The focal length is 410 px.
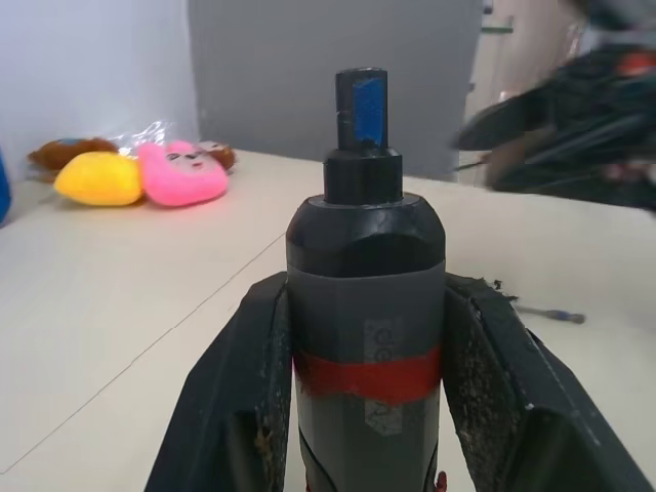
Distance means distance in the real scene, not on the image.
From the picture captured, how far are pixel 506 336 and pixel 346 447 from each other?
4.1cm

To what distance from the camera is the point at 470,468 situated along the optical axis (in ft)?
0.244

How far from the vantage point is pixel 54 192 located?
1.661ft

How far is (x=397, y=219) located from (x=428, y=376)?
1.29 inches

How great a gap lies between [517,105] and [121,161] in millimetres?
432

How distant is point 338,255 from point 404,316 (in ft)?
0.055

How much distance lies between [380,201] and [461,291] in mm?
23

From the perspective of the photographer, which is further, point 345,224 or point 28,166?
point 28,166

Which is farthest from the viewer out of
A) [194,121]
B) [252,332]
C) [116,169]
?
[194,121]

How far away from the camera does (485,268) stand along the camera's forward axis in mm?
368

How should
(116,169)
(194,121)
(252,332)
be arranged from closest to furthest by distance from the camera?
1. (252,332)
2. (116,169)
3. (194,121)

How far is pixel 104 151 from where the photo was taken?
0.557 metres

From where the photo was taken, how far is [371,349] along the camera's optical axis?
7.7 centimetres

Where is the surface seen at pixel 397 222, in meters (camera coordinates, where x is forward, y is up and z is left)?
(0.074, 0.004, -0.013)

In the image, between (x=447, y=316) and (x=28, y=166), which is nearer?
(x=447, y=316)

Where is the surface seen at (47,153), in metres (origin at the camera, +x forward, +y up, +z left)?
(0.524, 0.121, 0.364)

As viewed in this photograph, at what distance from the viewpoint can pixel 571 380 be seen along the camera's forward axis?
0.061 m

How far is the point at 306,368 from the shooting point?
85mm

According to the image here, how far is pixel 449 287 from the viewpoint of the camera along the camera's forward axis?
0.081 meters

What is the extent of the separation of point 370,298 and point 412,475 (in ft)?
0.137

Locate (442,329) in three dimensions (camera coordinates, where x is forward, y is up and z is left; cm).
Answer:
(8.2, -1.7, -2.3)

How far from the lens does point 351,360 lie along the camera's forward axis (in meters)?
0.078

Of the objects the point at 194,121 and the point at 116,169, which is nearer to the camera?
the point at 116,169
